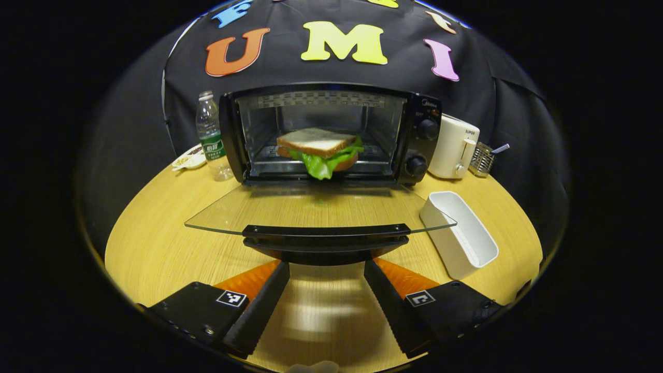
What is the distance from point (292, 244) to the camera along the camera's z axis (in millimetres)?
112

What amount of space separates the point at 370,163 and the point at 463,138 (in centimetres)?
22.2

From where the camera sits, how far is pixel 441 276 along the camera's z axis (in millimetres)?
143

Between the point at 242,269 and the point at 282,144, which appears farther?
the point at 282,144

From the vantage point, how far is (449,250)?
0.475ft

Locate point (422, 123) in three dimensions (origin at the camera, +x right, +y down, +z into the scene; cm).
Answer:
(13.4, -11.0, 19.2)

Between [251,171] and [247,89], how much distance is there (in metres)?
0.158

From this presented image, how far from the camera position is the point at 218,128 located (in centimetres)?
23.9

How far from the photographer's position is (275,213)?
0.242m

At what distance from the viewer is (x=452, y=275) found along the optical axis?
135mm

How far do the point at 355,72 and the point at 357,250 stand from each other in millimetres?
657

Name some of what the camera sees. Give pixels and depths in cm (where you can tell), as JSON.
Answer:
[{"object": "tabletop", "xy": [155, 228]}, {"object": "electric oven", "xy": [331, 135], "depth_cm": 26.9}, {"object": "empty white tray", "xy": [458, 236], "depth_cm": 13.6}, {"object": "door handle", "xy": [326, 236], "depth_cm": 10.7}]

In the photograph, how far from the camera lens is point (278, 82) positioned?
465 mm

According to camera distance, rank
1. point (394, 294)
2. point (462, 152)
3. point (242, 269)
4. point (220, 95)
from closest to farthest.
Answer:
point (394, 294) → point (242, 269) → point (462, 152) → point (220, 95)

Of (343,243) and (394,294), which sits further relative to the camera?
(343,243)

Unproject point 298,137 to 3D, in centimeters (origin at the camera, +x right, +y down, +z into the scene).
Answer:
(-5.4, -10.3, 26.5)

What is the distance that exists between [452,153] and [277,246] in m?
0.360

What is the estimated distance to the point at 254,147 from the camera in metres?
0.272
